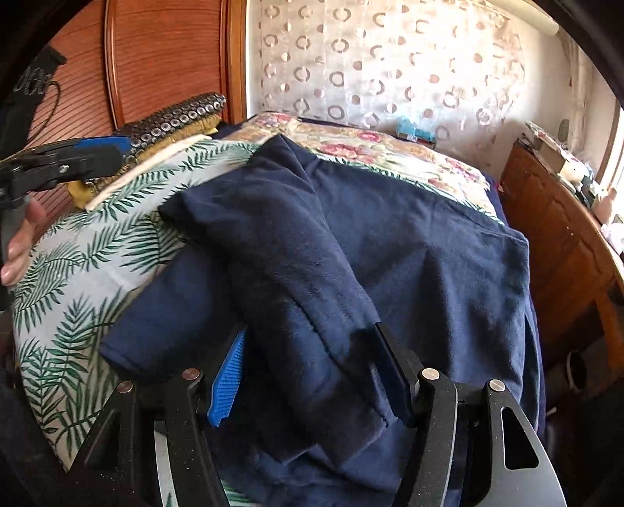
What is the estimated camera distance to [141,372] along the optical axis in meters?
0.120

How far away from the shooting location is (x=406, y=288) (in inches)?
7.03

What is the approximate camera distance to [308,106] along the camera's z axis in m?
1.765

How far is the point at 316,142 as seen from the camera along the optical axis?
41.95 inches

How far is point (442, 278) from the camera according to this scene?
0.556 ft

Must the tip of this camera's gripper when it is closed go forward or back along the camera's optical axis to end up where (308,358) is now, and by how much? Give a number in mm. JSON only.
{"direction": "back", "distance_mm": 21}

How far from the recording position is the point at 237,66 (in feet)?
4.903

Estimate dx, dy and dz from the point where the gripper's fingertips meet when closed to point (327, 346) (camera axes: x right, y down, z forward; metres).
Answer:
(0.006, 0.001, -0.017)

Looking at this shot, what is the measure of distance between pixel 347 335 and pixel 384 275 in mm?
83

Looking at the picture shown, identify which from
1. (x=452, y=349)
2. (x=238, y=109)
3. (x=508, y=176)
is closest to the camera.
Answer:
(x=452, y=349)

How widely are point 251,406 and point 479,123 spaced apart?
209.5 cm

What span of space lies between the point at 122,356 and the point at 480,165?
221.4 centimetres

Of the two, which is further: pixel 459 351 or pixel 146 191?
pixel 146 191

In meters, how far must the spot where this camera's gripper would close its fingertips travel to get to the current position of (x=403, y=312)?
0.076

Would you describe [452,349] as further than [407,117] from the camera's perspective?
No

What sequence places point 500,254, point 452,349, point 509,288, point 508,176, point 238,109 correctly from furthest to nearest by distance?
point 238,109 → point 508,176 → point 500,254 → point 509,288 → point 452,349

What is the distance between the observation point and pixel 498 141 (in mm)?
1282

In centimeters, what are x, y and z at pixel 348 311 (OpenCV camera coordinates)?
(1.9, 2.4, 12.6)

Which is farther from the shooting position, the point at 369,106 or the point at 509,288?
the point at 369,106

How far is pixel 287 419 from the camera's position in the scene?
10.9cm

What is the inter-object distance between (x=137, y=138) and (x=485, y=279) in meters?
0.507

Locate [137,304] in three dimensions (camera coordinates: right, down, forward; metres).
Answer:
(-0.130, 0.028, 0.145)

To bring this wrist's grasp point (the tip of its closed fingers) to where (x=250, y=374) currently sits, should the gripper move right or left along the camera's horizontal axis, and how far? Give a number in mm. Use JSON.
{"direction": "left", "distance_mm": 36}

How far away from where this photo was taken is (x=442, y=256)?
188 millimetres

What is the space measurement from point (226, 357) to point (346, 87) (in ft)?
6.814

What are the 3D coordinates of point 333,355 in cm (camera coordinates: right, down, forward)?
(1.0, 4.2, 11.1)

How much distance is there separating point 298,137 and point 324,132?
17.3 cm
